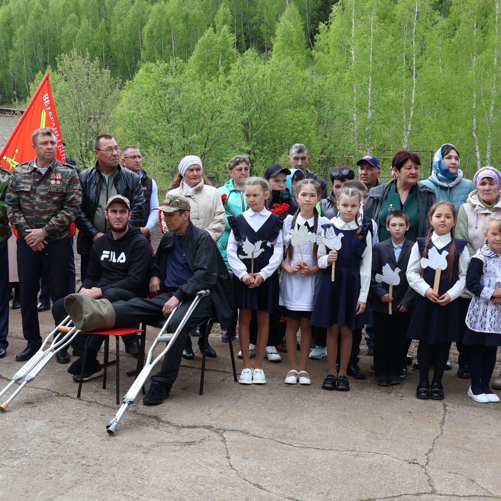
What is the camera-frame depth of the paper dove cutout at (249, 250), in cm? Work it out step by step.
Edges: (238, 256), (263, 241)
Real size parallel to the image plane ≈ 25.0 cm
Size in pixels = √((263 - 238)² + (256 - 241)²) = 29 px
Focal length ≈ 690 px
Distance from the camera = focal length × real size / size in pixels = 690 × 25.0 / 29 = 594.8 cm
